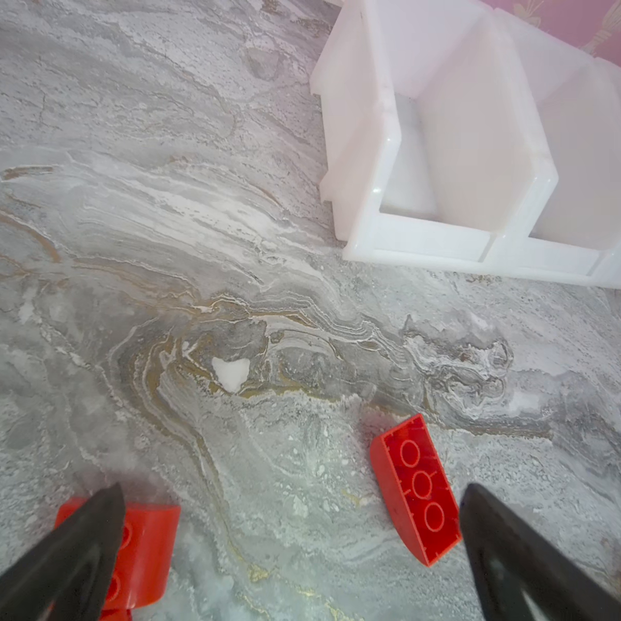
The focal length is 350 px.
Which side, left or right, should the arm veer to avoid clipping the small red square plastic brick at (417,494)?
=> left
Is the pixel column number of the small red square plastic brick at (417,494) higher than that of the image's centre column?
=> yes
